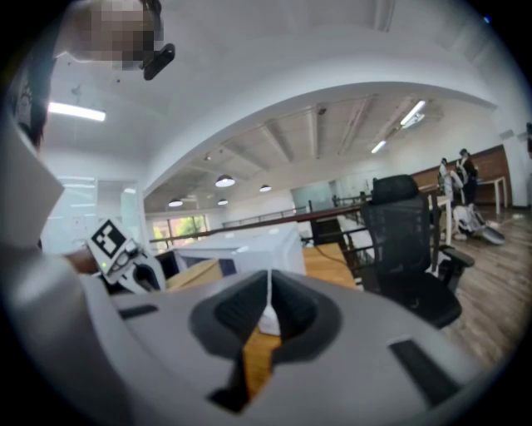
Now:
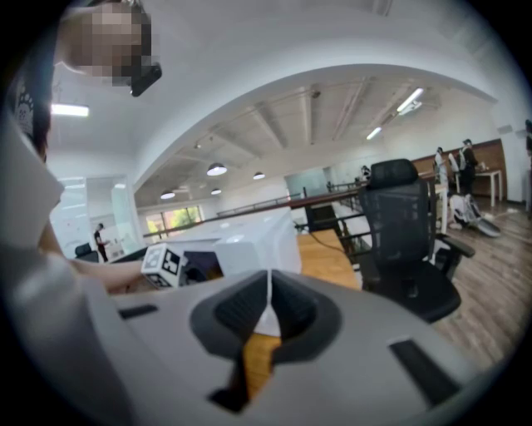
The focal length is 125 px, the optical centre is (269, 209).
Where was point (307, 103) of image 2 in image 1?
[314, 119]
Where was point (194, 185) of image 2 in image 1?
[201, 194]
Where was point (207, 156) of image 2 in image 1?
[216, 167]
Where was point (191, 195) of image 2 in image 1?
[198, 205]
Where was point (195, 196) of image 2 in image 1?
[202, 206]
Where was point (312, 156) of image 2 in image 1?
[317, 170]
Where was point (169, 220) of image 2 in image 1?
[175, 227]
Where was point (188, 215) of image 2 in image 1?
[194, 224]
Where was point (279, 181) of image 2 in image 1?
[285, 194]
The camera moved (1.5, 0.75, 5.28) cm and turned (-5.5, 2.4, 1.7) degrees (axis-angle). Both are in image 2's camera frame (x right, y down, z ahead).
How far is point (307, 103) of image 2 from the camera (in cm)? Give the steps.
In image 1: (314, 119)
Lens distortion: too large to triangulate
Estimated depth ≈ 278.2 cm
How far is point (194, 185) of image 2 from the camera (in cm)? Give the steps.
In image 1: (201, 194)
Lens distortion: too large to triangulate
Estimated depth ≈ 501.2 cm
